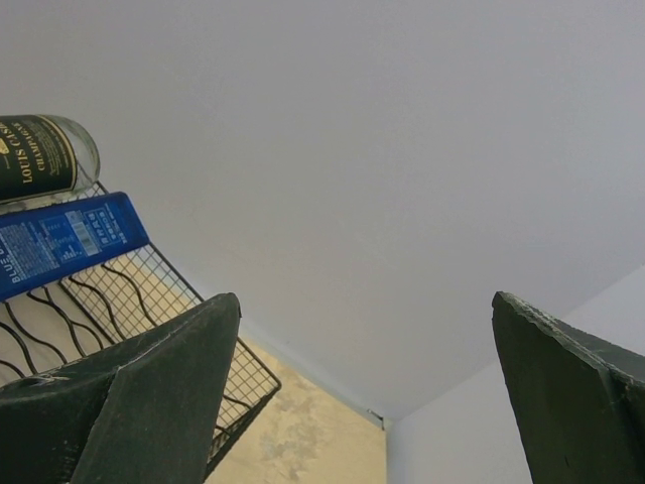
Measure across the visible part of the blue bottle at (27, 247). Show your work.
Actual size ≈ 5.9 cm
Opposite edges: (15, 213), (41, 285)
Size in pixels = √((41 − 15)² + (285 − 213)²) = 77 px
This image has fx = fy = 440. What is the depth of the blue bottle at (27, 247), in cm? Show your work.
Distance from the camera = focal length × actual size ÷ size in pixels = 440 × 5.9 ÷ 77 = 33.7 cm
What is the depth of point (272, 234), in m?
0.635
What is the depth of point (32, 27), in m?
0.503
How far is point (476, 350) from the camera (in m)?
0.740
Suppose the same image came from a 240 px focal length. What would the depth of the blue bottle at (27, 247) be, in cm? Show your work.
Distance from the camera = focal length × actual size ÷ size in pixels = 240 × 5.9 ÷ 77 = 18.4 cm
